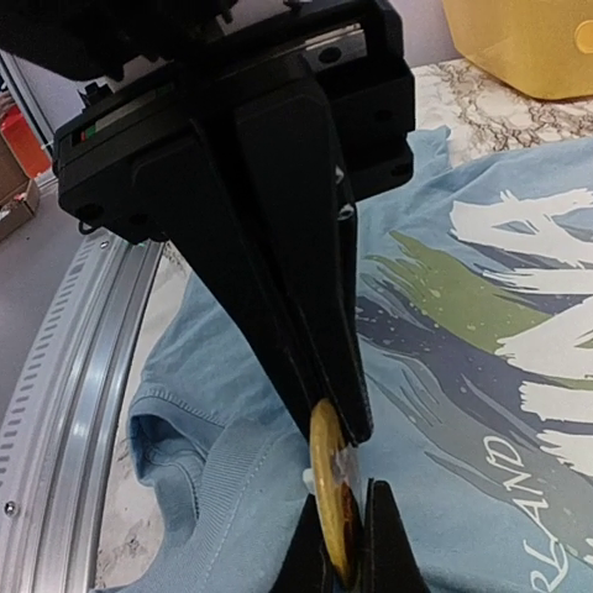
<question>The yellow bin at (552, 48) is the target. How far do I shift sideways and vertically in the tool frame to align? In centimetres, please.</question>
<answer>22cm to the right and 16cm up.</answer>
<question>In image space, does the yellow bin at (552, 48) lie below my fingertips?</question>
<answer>No.</answer>
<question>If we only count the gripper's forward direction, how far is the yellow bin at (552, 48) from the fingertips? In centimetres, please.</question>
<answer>34cm.</answer>
